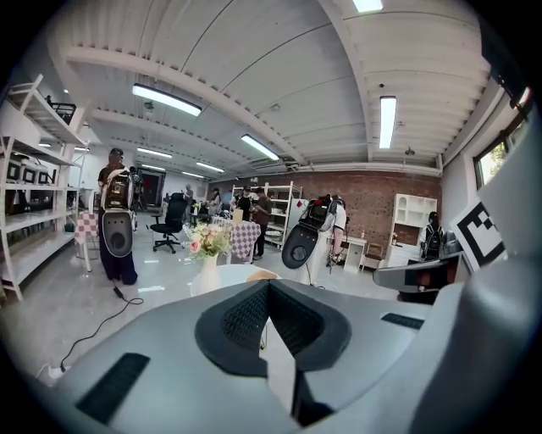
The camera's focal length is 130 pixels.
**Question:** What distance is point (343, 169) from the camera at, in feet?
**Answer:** Around 9.7 feet.

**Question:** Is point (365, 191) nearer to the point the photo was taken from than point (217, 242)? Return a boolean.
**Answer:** False

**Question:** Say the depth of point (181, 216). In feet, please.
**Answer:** Around 7.5 feet.

